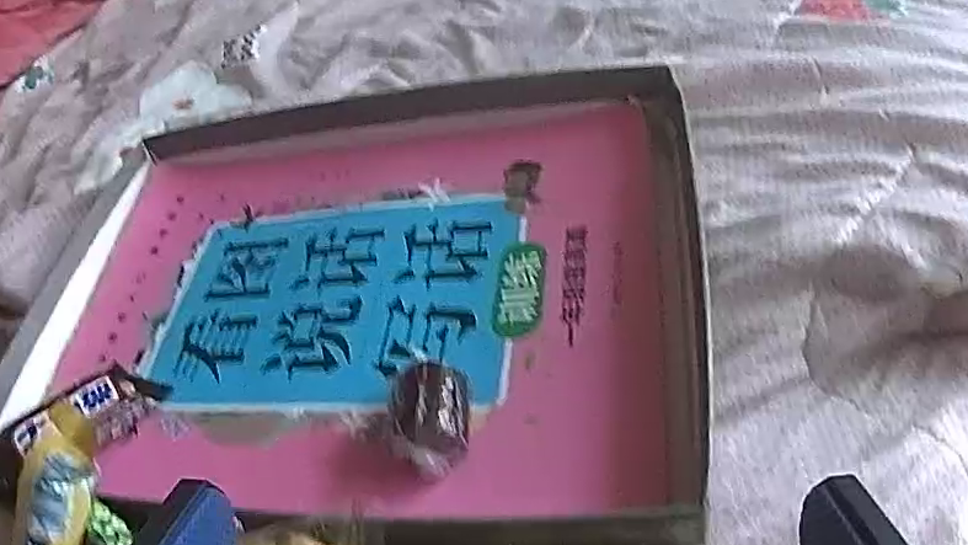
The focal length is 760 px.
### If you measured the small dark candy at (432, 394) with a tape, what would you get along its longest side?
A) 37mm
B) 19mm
A)

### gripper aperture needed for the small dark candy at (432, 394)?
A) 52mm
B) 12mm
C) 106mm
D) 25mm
D)

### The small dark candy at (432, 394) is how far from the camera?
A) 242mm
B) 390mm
A)

